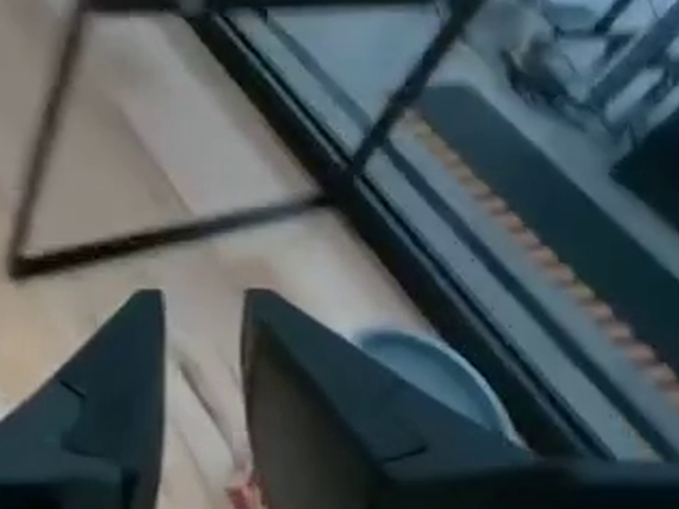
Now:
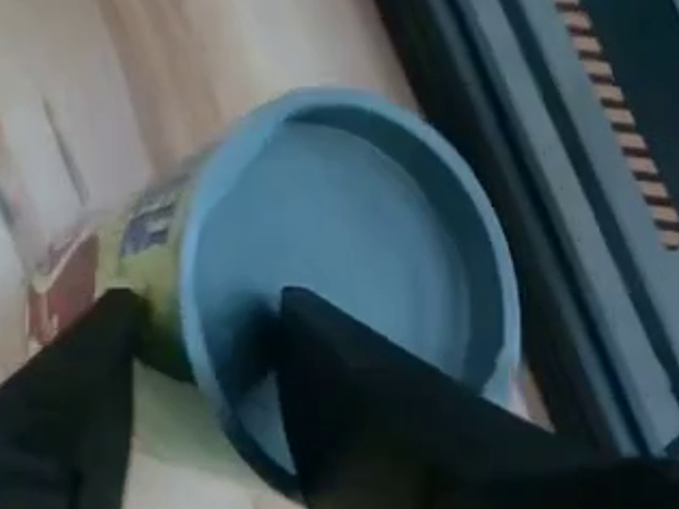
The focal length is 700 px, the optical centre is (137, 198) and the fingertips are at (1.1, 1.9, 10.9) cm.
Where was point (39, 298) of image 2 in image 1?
[242, 491]
